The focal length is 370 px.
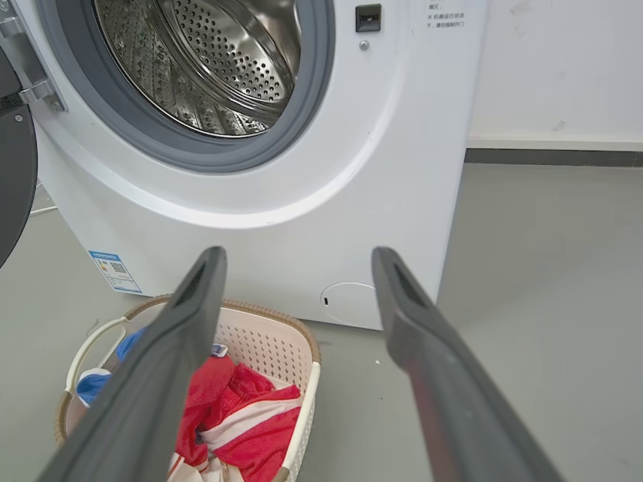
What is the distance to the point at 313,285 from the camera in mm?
576

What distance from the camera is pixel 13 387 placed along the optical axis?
614 millimetres

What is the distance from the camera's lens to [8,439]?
1.775 feet

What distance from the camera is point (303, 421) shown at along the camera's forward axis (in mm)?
381

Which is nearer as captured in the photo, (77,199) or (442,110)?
(442,110)

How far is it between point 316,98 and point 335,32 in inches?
2.70

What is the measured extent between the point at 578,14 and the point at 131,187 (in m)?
0.929

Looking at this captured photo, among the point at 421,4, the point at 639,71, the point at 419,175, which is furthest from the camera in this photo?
the point at 639,71

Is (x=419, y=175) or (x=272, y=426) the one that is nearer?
(x=419, y=175)

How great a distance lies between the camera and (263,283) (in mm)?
597

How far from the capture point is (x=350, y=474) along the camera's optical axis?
49.5cm

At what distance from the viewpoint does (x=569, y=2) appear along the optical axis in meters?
0.760

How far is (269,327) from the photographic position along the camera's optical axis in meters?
0.525

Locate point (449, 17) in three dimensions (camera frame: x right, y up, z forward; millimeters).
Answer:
(104, 183, 305)

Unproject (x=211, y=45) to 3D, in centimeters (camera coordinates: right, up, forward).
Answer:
(-22.8, 40.4, 73.6)

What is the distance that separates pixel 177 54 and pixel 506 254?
2.579 ft

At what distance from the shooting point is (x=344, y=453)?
515 millimetres

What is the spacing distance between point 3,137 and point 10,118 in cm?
2.6

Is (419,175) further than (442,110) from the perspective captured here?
Yes

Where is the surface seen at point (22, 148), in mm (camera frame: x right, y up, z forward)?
(-382, 118, 433)

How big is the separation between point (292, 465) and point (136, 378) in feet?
1.215

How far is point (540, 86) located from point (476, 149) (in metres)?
0.192

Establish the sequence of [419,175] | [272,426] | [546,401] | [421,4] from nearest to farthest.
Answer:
1. [421,4]
2. [419,175]
3. [272,426]
4. [546,401]
